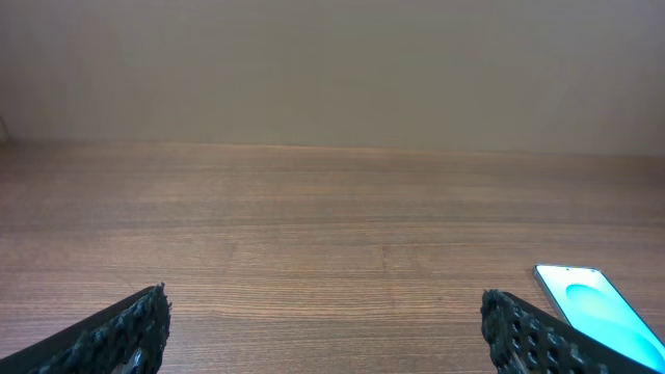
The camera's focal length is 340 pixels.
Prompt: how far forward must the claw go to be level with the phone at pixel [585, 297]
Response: 6.8 inches

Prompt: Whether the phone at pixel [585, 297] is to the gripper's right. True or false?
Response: True

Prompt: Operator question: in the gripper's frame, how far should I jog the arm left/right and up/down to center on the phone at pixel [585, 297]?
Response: Right: 9.6 inches, then down: 6.5 inches

